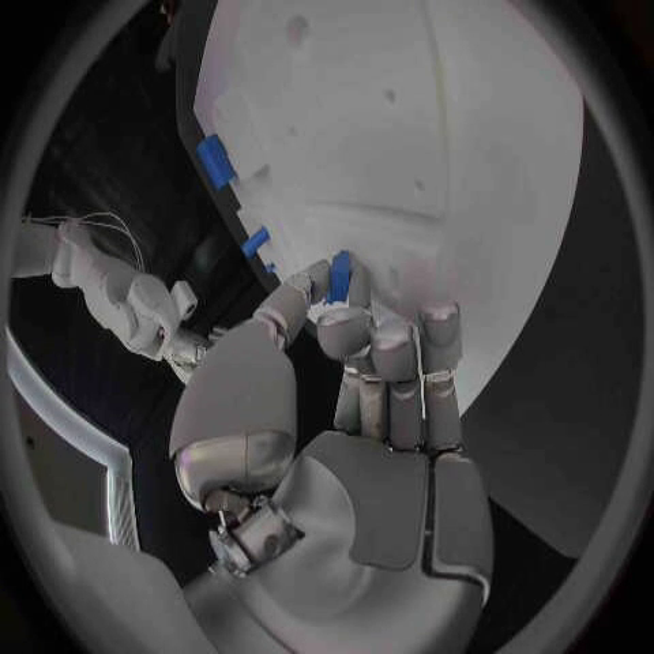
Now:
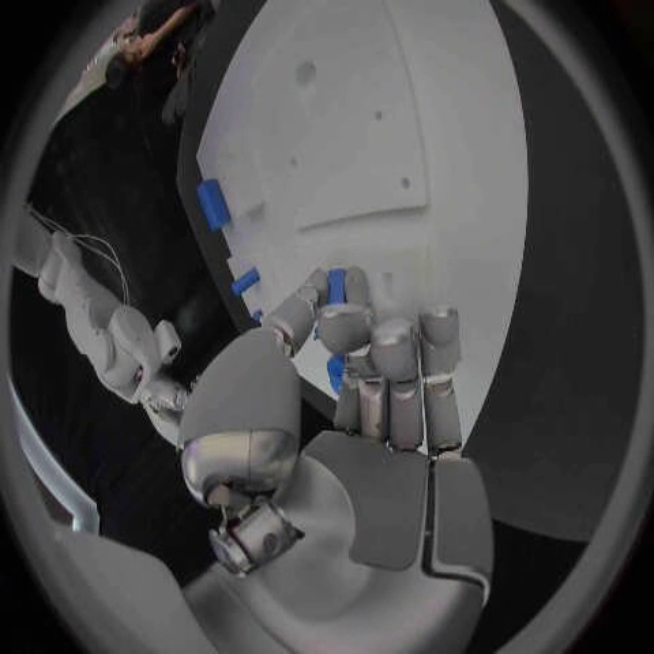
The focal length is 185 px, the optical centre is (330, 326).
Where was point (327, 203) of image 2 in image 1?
[333, 184]
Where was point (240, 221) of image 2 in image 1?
[245, 179]
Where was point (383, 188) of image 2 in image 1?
[394, 185]
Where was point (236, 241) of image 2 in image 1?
[244, 196]
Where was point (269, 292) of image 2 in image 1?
[280, 250]
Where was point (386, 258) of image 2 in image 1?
[394, 254]
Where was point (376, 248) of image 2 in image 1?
[384, 242]
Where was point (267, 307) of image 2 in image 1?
[279, 262]
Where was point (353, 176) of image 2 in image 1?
[360, 163]
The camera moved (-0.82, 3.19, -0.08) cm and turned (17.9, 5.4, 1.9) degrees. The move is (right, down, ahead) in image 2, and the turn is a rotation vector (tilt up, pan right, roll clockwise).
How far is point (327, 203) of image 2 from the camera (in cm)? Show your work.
Same point in image 1: (333, 184)
Lens distortion: too large to triangulate
Depth by eye ≈ 11.3 cm
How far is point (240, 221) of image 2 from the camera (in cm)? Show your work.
Same point in image 1: (245, 179)
Lens distortion: too large to triangulate
Depth by eye ≈ 21.4 cm
